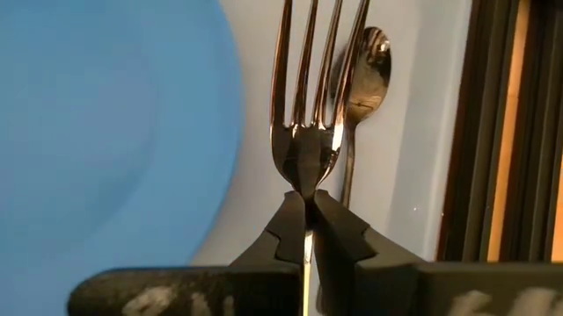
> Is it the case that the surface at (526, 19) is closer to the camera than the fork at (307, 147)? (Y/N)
N
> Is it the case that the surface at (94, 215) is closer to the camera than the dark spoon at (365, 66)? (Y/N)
Y
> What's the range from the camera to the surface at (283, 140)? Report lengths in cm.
11.2 centimetres
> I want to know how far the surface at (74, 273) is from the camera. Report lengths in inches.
5.1 inches
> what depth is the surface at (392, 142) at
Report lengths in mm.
183 millimetres
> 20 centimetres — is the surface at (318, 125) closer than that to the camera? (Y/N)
Y
